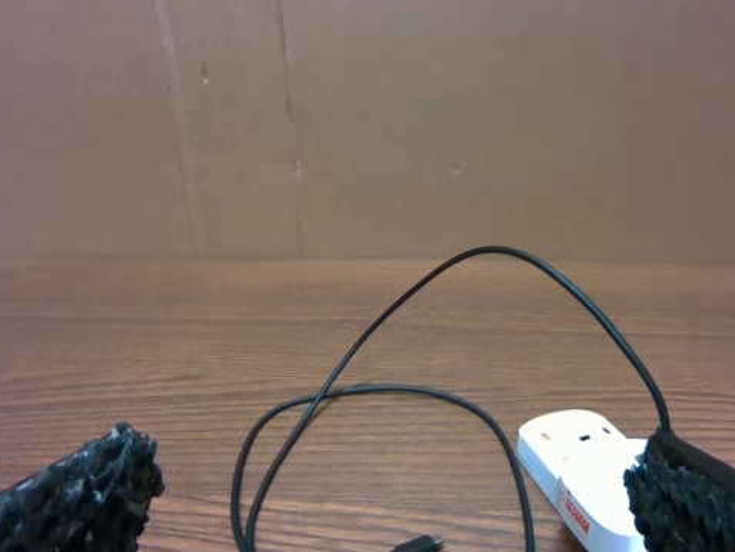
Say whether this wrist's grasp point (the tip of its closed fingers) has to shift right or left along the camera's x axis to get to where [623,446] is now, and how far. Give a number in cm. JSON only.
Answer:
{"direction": "right", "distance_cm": 13.8}

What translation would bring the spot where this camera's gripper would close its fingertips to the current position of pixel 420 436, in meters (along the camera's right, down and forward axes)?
(0.032, 0.080, 0.259)

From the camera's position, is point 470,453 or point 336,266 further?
point 336,266

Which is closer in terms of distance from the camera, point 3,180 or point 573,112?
point 573,112

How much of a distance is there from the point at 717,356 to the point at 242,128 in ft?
1.815

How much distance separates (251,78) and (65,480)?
574mm

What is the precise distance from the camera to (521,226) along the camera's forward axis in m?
0.598

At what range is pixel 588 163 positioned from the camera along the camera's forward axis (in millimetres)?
554

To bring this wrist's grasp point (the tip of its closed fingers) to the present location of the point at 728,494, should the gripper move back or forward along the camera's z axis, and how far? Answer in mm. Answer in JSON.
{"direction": "back", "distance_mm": 28}

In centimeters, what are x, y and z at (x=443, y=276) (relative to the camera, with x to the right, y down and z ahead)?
(9.0, 0.1, 58.4)

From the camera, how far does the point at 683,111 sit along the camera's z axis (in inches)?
20.28

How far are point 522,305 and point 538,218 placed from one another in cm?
13.5

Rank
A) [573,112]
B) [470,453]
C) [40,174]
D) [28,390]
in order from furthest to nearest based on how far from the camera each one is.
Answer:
[40,174] > [573,112] > [28,390] > [470,453]

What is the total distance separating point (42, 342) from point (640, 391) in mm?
549

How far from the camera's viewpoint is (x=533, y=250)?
0.607 m

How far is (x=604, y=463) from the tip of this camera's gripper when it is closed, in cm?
21.2

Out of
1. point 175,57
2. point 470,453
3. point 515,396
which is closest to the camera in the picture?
point 470,453

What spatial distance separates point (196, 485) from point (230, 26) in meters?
0.476

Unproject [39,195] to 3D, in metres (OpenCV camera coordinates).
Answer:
(-0.436, -0.107, 0.687)

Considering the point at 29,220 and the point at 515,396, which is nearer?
the point at 515,396

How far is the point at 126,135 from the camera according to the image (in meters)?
0.633

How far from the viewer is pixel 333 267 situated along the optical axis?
623mm

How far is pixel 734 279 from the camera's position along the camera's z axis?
0.535 meters

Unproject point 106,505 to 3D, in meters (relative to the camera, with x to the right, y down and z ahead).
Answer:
(-0.042, 0.037, 0.082)

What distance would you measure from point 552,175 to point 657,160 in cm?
11.8

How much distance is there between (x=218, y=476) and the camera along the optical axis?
334 millimetres

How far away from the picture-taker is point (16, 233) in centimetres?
71.8
